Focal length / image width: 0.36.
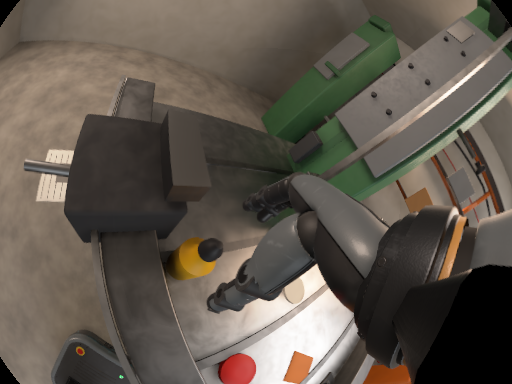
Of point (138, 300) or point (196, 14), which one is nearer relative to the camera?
point (138, 300)

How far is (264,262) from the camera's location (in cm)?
8.9

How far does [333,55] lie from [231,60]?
1897mm

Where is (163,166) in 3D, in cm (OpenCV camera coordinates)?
(-14.9, -4.1, 26.9)

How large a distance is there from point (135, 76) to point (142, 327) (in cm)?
268.1

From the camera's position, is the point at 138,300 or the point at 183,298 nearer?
the point at 138,300

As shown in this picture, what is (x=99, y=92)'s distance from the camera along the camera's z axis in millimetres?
1259

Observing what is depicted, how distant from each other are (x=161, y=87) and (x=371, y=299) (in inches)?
105.24

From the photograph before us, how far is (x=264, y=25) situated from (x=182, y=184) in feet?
11.880

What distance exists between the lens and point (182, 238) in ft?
1.324

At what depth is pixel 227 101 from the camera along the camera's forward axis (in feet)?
9.067

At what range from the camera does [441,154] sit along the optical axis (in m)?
1.829

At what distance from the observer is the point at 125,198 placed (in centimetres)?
21.6

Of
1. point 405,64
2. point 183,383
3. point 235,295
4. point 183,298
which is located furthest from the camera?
point 405,64

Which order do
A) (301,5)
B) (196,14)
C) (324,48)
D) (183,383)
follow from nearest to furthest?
(183,383) → (196,14) → (301,5) → (324,48)

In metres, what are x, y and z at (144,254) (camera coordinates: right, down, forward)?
(-0.192, 0.108, 0.263)

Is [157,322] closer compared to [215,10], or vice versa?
[157,322]

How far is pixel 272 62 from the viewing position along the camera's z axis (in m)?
3.148

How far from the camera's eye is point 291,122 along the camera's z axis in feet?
8.951

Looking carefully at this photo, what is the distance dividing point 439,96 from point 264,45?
3578mm

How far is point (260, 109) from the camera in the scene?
134.91 inches

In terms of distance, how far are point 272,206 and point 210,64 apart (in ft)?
12.086

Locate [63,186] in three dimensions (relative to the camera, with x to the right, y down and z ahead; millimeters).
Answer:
(-1370, -39, 787)
